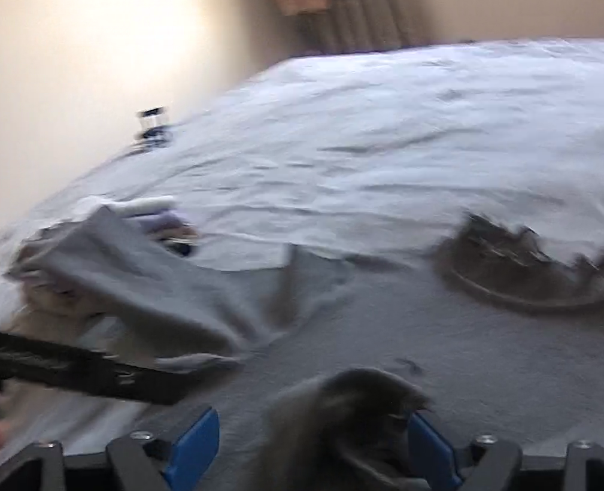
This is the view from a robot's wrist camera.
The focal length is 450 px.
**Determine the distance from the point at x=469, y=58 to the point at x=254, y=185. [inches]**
22.2 inches

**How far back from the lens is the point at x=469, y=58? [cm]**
76.3 centimetres

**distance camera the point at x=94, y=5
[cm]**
153.4 centimetres

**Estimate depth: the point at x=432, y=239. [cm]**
29.3 centimetres

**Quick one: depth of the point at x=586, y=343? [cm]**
18.3 centimetres

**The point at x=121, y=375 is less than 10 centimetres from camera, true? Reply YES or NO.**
NO

